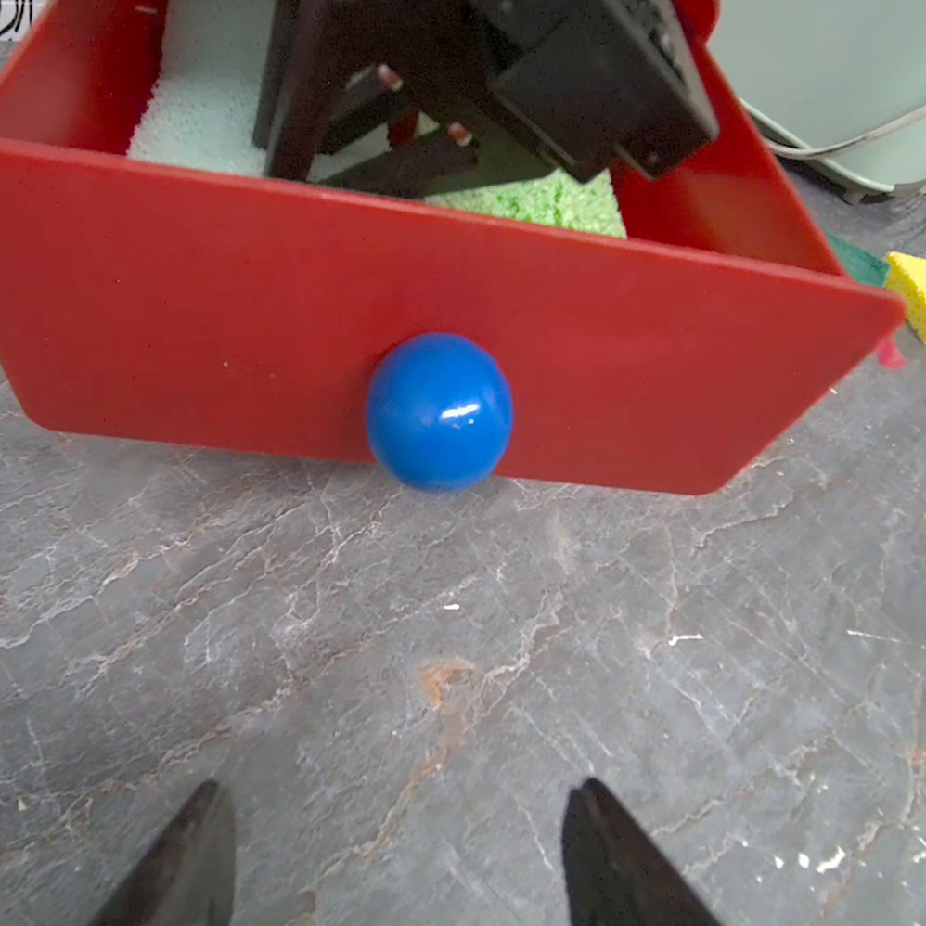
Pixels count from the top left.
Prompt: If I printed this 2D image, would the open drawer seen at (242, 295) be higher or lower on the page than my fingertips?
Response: The open drawer seen at (242, 295) is higher in the 2D image.

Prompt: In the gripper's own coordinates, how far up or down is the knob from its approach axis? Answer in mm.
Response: About 42 mm up.

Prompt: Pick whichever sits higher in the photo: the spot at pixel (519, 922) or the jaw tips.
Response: The jaw tips are higher in the photo.

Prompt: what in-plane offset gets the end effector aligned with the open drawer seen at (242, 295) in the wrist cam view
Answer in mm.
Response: Move 29 mm to the left and 59 mm up to align with the open drawer.

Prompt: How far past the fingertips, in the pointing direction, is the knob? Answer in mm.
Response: 44 mm forward.

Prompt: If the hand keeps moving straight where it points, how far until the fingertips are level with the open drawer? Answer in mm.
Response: 56 mm forward.

